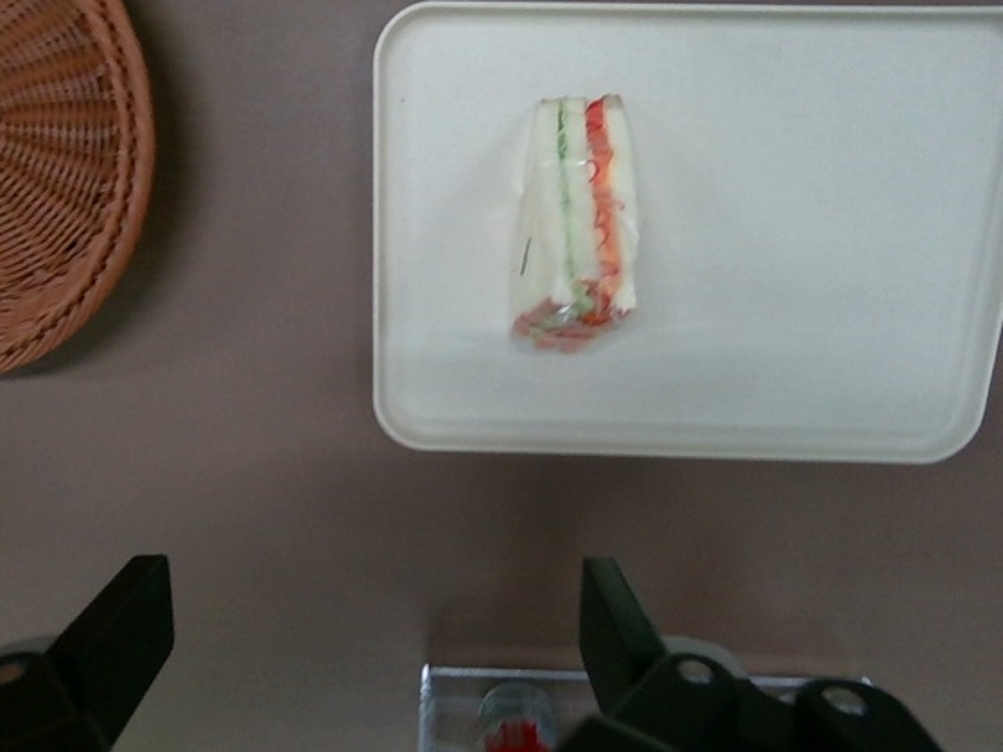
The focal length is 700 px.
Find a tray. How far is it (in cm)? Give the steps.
Pixel: (817, 316)
Edge pixels: (686, 454), (690, 5)
Size in the image = √((690 - 686)² + (454 - 5)²) = 449 px
Actual size ≈ 26.9 cm
Depth = focal length · actual size / size in the image = 700 · 26.9 / 449 = 41.9 cm
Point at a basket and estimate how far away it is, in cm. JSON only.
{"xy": [4, 113], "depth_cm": 40.5}
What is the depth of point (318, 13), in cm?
40.1
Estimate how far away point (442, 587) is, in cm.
48.2
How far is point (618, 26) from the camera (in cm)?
39.5
